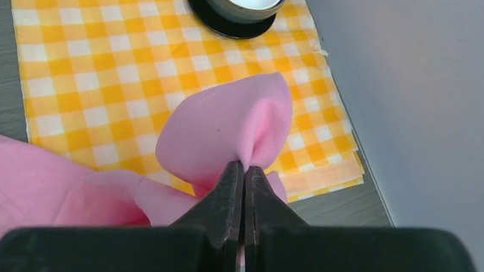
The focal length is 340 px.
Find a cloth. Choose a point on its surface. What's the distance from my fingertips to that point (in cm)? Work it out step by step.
Where the fingertips would meet: at (244, 174), depth ≈ 14.9 cm
Cloth: at (115, 49), depth ≈ 45.5 cm
Forward = object depth - fingertip depth = 45.5 - 14.9 = 30.6 cm
Right of the fingertips ≈ -18.2 cm
Down from the fingertips ≈ -13.5 cm
Distance = √(forward² + right² + down²) = √(30.6² + (-18.2)² + (-13.5)²) = 38.1 cm
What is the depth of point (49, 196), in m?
0.377
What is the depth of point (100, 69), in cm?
43.9
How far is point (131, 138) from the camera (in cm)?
42.7
